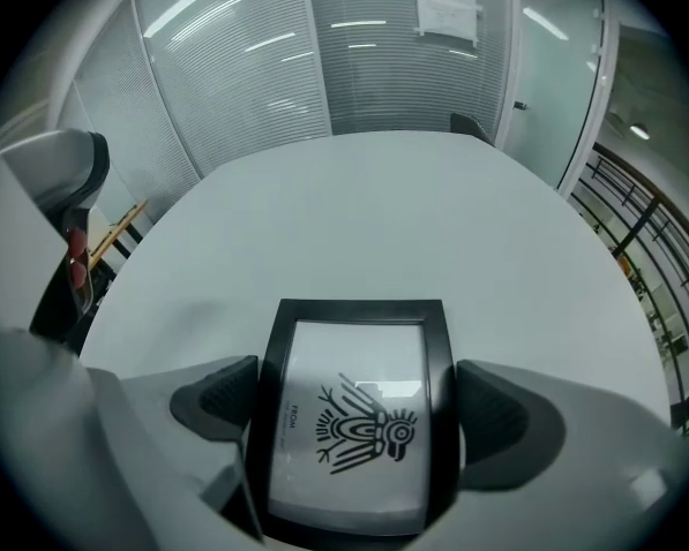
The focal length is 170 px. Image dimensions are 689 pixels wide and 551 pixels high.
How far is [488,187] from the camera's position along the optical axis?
0.752 feet

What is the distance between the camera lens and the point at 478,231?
0.169 m

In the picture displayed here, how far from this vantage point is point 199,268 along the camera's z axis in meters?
0.193

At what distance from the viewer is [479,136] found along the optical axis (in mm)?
430

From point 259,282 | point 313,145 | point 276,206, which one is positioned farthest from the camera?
point 313,145

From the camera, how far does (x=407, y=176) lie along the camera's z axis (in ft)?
0.862

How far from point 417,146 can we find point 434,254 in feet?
1.276

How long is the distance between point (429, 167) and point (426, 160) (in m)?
0.042

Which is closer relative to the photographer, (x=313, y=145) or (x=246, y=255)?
(x=246, y=255)

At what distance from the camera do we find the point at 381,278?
5.76 inches

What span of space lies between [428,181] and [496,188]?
5.09 inches

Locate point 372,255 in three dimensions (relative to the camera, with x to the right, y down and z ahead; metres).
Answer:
(0.026, -0.019, 0.163)

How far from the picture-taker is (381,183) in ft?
0.829

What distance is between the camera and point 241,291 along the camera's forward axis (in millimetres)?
158

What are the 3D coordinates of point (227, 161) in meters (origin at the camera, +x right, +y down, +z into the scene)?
(-0.886, -0.859, 1.052)

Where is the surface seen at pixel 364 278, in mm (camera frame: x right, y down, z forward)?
(17, 2, 149)

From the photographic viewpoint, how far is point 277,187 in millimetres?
298

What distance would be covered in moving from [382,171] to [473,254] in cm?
22.3

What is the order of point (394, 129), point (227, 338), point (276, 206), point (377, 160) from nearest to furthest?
point (227, 338)
point (276, 206)
point (377, 160)
point (394, 129)

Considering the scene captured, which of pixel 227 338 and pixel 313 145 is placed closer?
pixel 227 338

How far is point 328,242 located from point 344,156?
0.975 ft

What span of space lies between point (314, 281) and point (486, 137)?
0.766m

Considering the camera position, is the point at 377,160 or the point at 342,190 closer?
the point at 342,190
